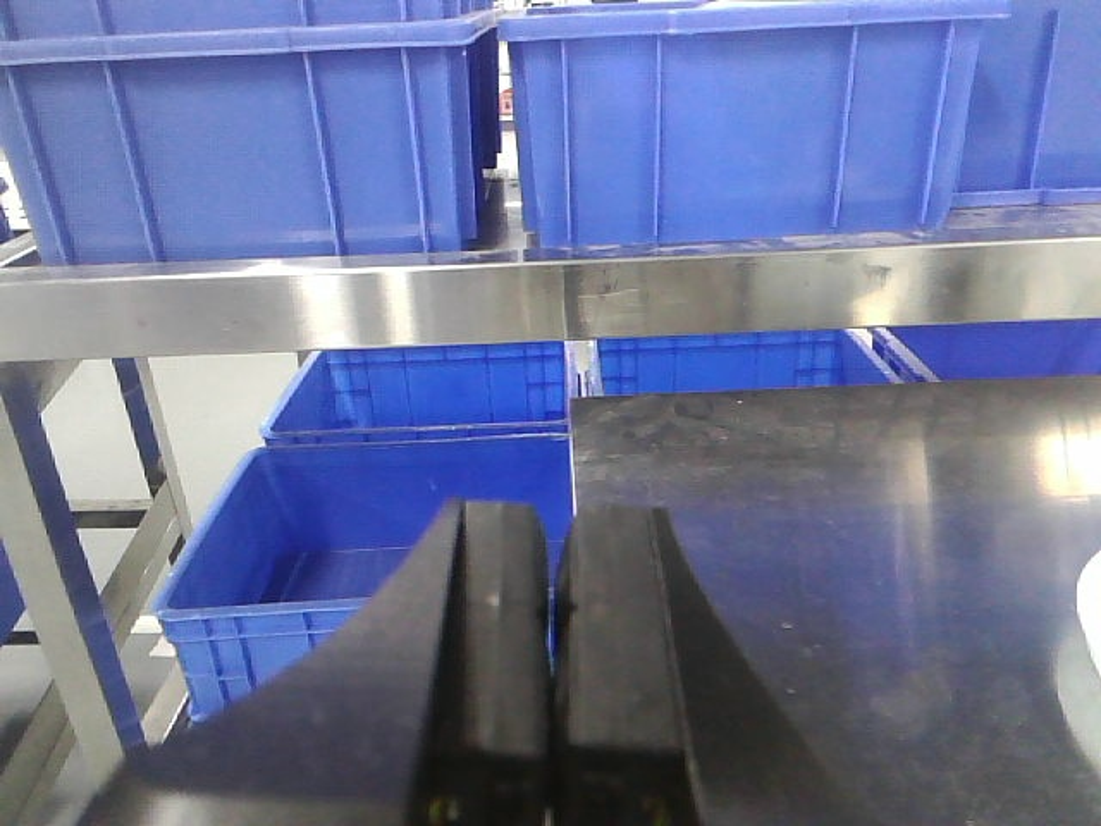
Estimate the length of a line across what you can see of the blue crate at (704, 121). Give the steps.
Real size ≈ 32.7 cm
Edges: (516, 128), (965, 112)
Size in pixels = √((965 - 516)² + (128 - 112)²) = 449 px
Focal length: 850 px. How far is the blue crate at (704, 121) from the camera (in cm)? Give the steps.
Distance from the camera = focal length × real size / size in pixels = 850 × 32.7 / 449 = 61.9 cm
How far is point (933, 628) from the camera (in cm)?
38.6
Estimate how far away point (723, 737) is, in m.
0.072
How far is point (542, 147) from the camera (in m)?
0.633
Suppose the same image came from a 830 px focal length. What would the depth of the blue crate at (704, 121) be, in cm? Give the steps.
Distance from the camera = focal length × real size / size in pixels = 830 × 32.7 / 449 = 60.4 cm
